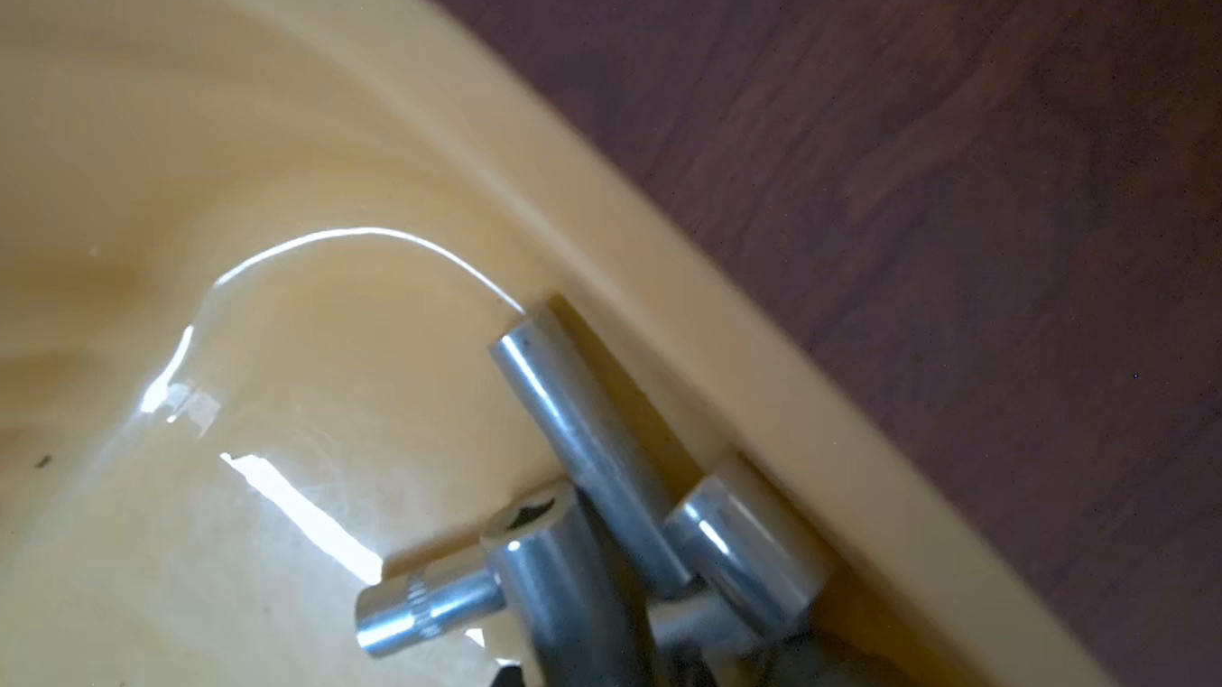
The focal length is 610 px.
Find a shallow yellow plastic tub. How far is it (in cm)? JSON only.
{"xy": [139, 547], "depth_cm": 10.3}
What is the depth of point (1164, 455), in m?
0.107
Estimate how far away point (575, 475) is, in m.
0.094
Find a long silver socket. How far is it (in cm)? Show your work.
Position in the image: (536, 355)
Endpoints: (516, 325), (686, 587)
Span in the image = √((686 - 516)² + (587 - 325)²) = 312 px
Actual span ≈ 4.6 cm
Distance = focal length · actual span / span in the image = 610 · 4.6 / 312 = 9.0 cm
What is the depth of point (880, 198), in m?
0.100
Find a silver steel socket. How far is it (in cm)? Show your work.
Position in the image: (740, 535)
Endpoints: (694, 489), (811, 606)
Span in the image = √((811 - 694)² + (606 - 489)²) = 165 px
Actual span ≈ 2.4 cm
Distance = focal length · actual span / span in the image = 610 · 2.4 / 165 = 8.9 cm
